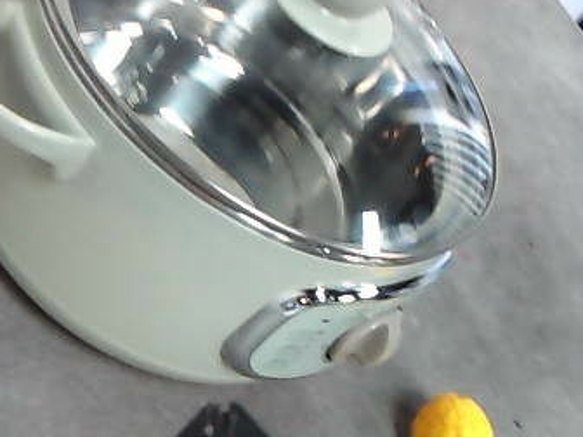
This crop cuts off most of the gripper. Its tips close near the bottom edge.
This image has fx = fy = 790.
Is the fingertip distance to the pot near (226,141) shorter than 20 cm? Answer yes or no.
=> No
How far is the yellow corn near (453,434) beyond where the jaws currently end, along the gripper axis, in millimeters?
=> ~257 mm
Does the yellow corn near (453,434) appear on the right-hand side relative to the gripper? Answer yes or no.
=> Yes
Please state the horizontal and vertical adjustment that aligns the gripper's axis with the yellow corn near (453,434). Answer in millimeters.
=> 127 mm right; 162 mm down
